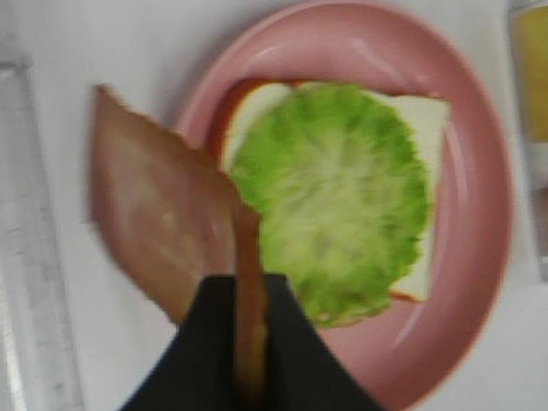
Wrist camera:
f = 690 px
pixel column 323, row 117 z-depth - 33.4 cm
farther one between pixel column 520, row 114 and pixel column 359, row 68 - Pixel column 520, row 114
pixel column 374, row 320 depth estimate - 38.5 cm
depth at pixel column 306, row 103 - 33.0 cm
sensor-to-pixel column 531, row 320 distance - 45.5 cm
